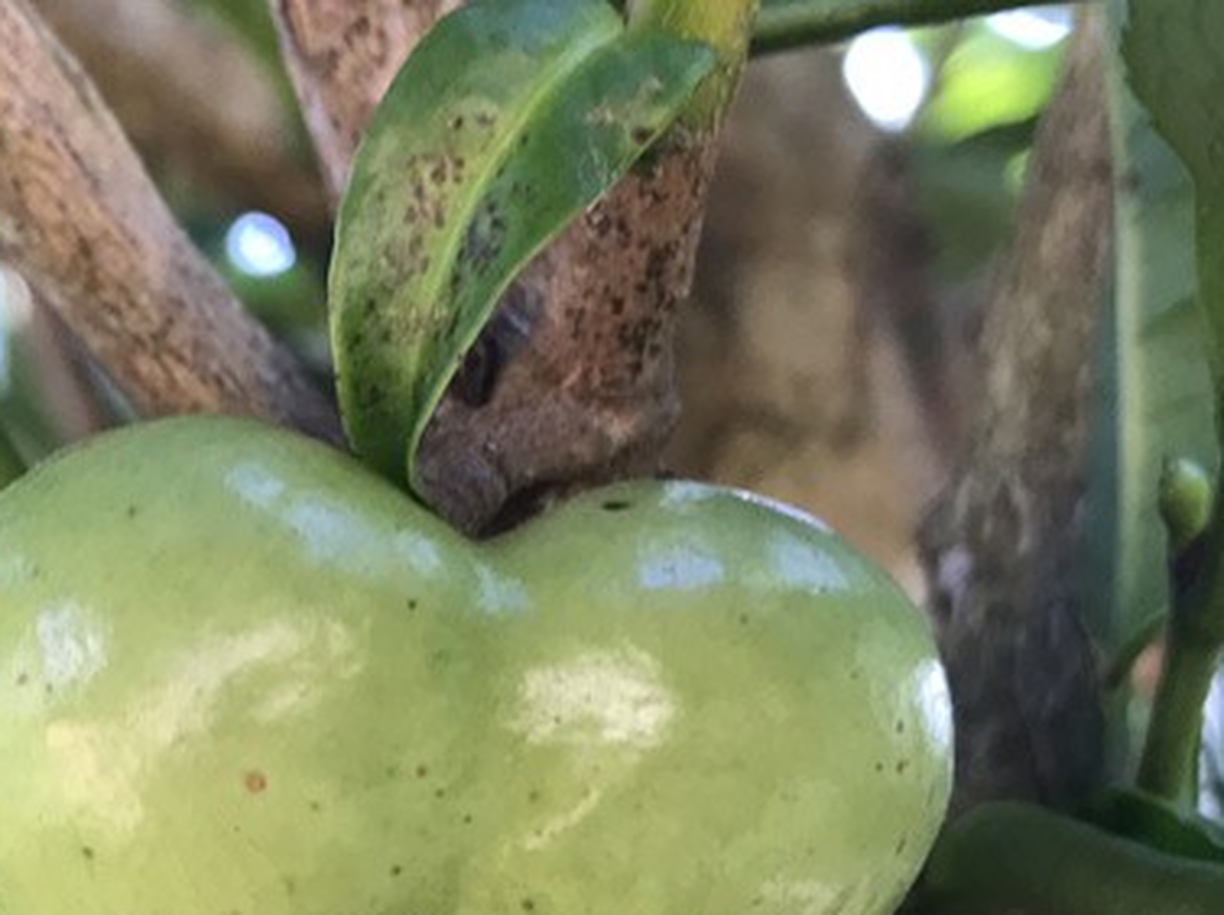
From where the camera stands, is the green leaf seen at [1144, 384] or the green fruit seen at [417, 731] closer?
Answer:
the green fruit
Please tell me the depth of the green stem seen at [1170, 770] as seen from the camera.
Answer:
roughly 9.5 cm
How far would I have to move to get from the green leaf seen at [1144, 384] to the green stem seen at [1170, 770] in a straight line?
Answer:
roughly 1.8 cm
